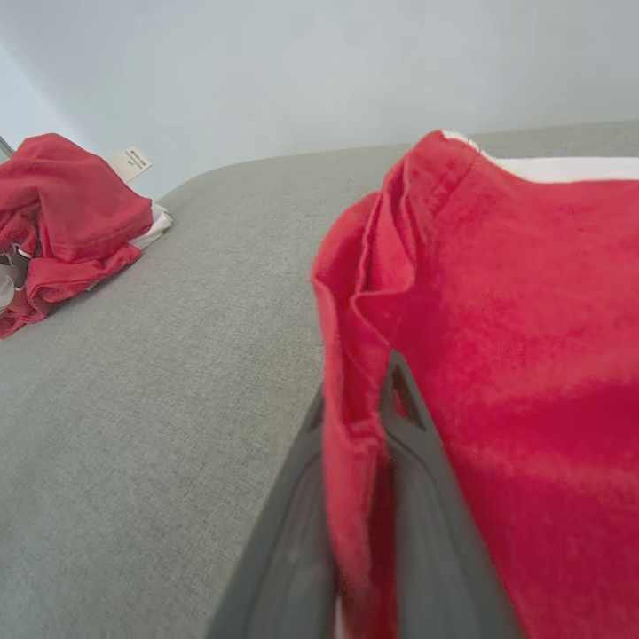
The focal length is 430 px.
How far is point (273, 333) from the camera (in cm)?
22.5
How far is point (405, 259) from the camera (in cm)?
13.0
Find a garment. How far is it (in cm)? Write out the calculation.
Pixel: (49, 224)
Edges: (10, 159), (86, 288)
Span in the image = sqrt((86 - 10)**2 + (288 - 159)**2) = 150 px
Actual span ~ 11.5 cm
Depth = focal length * actual span / span in the image = 430 * 11.5 / 150 = 33.0 cm
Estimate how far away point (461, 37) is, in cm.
43.3
